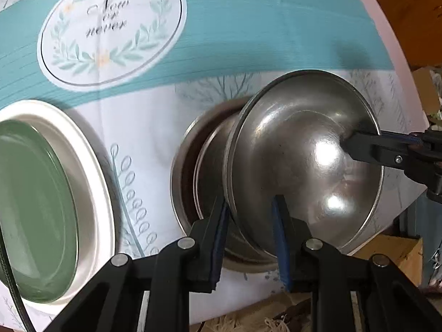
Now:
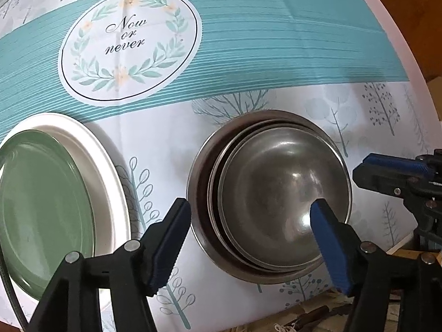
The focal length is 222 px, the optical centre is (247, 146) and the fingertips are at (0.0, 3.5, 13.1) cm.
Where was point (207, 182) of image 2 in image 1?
[193, 168]
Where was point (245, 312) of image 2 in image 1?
[229, 301]
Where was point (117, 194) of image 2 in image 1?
[98, 183]
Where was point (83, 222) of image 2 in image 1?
[65, 215]
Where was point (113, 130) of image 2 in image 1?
[94, 116]
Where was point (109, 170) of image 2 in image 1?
[90, 158]
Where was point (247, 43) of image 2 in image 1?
[232, 26]
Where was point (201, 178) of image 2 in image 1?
[185, 164]
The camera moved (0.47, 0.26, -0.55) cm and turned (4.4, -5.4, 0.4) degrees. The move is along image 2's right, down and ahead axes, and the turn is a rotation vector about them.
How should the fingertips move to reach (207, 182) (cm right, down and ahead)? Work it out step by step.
Match in image 1: (193, 168)
Lens distortion: small
Without the rotation = (193, 168) rotated by (-4.4, 5.4, -0.4) degrees = (214, 185)
Parallax in x = 214 - 207 = 7 px, too small to triangulate
Depth by eye ≈ 15.5 cm
Right of the camera = (x - centre x) * depth / focal length = (207 - 247) * 15.5 / 222 = -2.8 cm
Down from the camera = (y - centre y) * depth / focal length = (182 - 146) * 15.5 / 222 = 2.5 cm
Offset = (right, down, depth) - fingertips = (-2.8, 2.5, 15.5) - (0.0, 3.5, 13.1) = (-2.8, -1.0, 2.4) cm
Between the fingers? no
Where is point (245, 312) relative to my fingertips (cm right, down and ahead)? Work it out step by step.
Match in image 1: (229, 301)
Lens distortion: too large to triangulate
Depth by eye ≈ 19.2 cm
Right of the camera ≈ -0.3 cm
Down from the camera ≈ 18.1 cm
Offset = (right, down, depth) - fingertips = (-0.3, 18.1, 19.2) - (0.0, 3.5, 13.1) = (-0.3, 14.6, 6.1) cm
Between the fingers? no
